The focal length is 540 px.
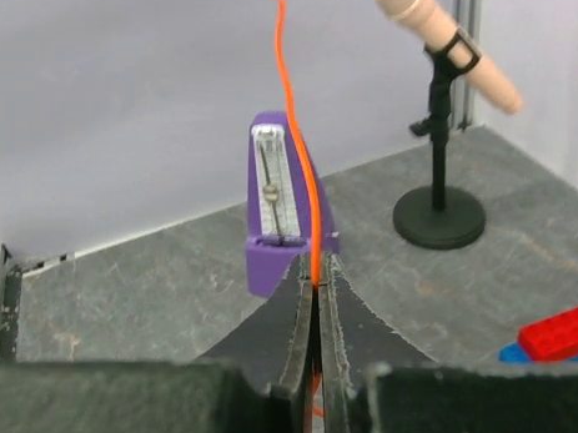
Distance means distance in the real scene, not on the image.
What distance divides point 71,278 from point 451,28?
1.759ft

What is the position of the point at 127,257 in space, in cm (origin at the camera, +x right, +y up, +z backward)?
(-20.6, -5.3, -71.0)

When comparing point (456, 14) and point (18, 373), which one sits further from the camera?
point (456, 14)

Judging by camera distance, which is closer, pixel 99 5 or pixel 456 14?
pixel 99 5

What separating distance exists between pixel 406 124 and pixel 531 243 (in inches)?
12.85

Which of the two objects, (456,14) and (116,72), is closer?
(116,72)

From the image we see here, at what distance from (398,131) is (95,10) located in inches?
19.05

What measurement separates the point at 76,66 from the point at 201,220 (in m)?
0.25

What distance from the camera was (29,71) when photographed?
2.140ft

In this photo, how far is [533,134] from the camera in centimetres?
74.5

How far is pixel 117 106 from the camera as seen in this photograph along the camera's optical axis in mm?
710

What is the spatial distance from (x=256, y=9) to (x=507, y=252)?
1.436 ft

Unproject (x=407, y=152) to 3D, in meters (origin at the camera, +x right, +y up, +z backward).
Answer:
(0.181, 0.097, -0.808)

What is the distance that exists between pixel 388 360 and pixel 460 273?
55.6cm

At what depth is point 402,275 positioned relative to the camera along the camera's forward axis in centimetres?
61.4

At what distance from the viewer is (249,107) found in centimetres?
76.8

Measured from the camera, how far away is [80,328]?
626mm

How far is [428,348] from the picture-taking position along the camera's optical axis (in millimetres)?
531

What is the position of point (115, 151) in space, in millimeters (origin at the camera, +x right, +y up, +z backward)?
(-233, 88, -741)

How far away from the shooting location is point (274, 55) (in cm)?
73.7

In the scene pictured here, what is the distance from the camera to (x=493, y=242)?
63.3 cm

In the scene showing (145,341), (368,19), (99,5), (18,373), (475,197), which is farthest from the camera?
(368,19)

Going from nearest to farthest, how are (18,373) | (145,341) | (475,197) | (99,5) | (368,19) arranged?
(18,373) → (145,341) → (99,5) → (475,197) → (368,19)
